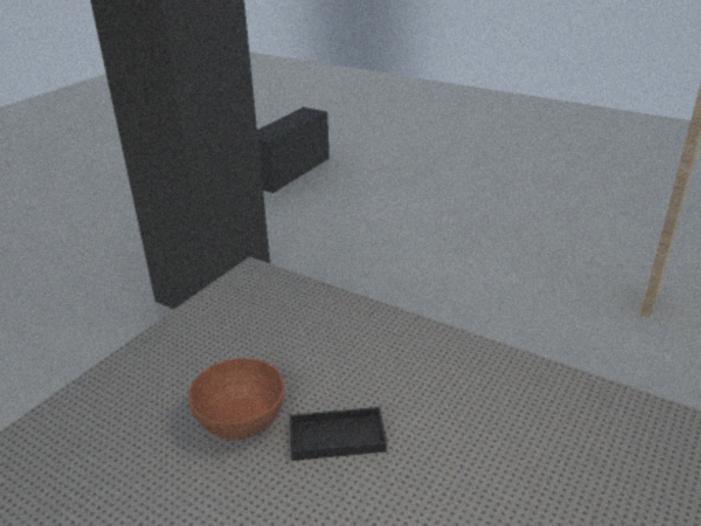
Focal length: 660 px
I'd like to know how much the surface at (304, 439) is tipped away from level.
0 degrees
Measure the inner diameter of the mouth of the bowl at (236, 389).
130 mm
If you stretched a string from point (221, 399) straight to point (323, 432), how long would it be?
169 mm
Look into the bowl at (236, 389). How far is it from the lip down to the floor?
56 mm
